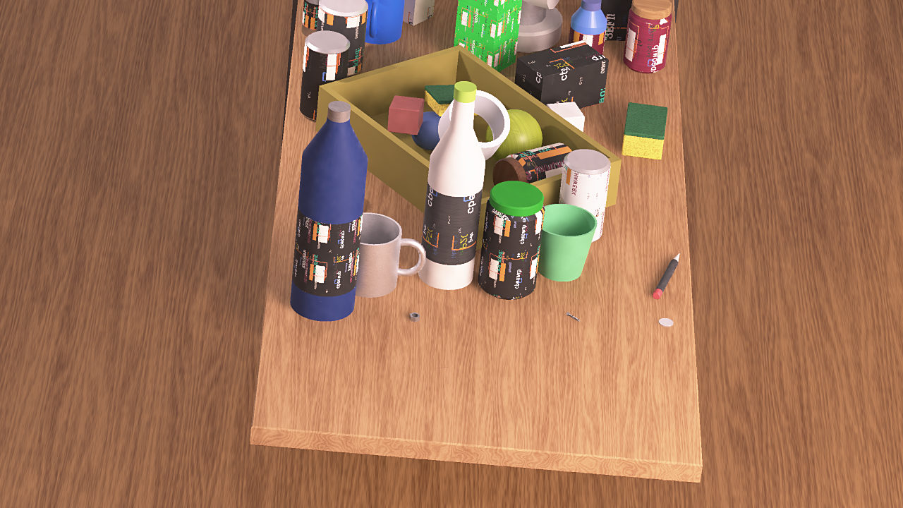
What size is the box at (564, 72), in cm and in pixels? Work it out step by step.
Physical size ≈ 13.9 cm
Endpoints: (516, 68), (606, 77)
Apparent size = √((606 − 516)² + (77 − 68)²) = 90 px
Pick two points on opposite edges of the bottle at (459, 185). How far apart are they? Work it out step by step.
Physical size ≈ 7.4 cm
Endpoints: (428, 182), (482, 188)
Apparent size = √((482 − 428)² + (188 − 182)²) = 54 px
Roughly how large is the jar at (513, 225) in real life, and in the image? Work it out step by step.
Physical size ≈ 16.4 cm
Endpoints: (505, 299), (518, 181)
Apparent size = √((518 − 505)² + (299 − 181)²) = 119 px
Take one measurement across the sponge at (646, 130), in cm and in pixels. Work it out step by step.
Physical size ≈ 5.9 cm
Endpoints: (624, 128), (664, 133)
Apparent size = √((664 − 624)² + (133 − 128)²) = 40 px
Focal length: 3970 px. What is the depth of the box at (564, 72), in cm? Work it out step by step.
Distance = focal length × physical size / apparent size = 3970 × 13.9 / 90 = 613.1 cm
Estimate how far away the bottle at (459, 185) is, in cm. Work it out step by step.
Distance = focal length × physical size / apparent size = 3970 × 7.4 / 54 = 544.0 cm
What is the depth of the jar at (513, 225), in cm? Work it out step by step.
Distance = focal length × physical size / apparent size = 3970 × 16.4 / 119 = 547.1 cm
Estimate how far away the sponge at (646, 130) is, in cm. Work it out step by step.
Distance = focal length × physical size / apparent size = 3970 × 5.9 / 40 = 585.6 cm
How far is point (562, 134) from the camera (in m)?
5.749
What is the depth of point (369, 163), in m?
5.720
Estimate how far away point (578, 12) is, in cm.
599.7
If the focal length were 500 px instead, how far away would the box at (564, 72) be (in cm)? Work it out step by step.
Distance = focal length × physical size / apparent size = 500 × 13.9 / 90 = 77.2 cm
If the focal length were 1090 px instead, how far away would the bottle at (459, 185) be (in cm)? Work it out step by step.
Distance = focal length × physical size / apparent size = 1090 × 7.4 / 54 = 149.4 cm
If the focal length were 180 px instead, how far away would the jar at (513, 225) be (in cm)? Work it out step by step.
Distance = focal length × physical size / apparent size = 180 × 16.4 / 119 = 24.8 cm
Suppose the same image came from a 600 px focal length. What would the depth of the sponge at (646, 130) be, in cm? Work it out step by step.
Distance = focal length × physical size / apparent size = 600 × 5.9 / 40 = 88.5 cm
